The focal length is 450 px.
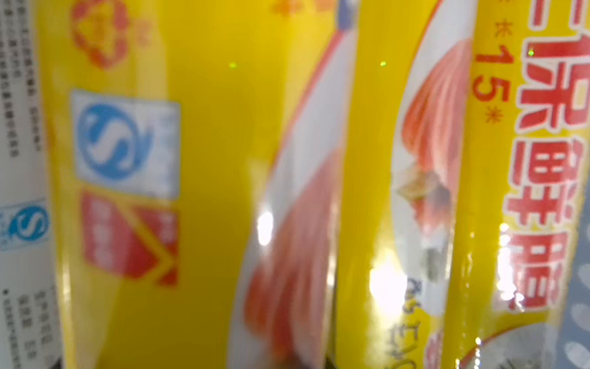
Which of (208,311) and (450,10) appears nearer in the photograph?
(208,311)

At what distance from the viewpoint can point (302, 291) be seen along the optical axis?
0.064 meters

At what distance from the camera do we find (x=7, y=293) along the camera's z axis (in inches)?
3.53

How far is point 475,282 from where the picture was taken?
0.136 meters

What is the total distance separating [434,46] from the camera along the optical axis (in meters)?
0.087

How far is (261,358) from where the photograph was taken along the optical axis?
2.52 inches

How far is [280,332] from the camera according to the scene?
0.211 ft

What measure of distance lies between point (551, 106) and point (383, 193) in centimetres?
5.1

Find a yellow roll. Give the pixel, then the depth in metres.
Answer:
(182, 137), 0.051 metres

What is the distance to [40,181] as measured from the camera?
0.087 metres

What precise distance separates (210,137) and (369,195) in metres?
0.049

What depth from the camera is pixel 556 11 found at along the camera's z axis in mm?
110

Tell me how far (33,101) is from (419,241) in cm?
8.2

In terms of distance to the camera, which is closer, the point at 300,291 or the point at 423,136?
the point at 300,291

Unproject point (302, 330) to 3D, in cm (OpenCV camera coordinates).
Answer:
(0.0, 1.8, 6.7)

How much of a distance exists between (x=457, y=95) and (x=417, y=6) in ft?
0.066

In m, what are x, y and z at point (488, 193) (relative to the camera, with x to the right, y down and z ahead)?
(0.046, 0.001, 0.126)
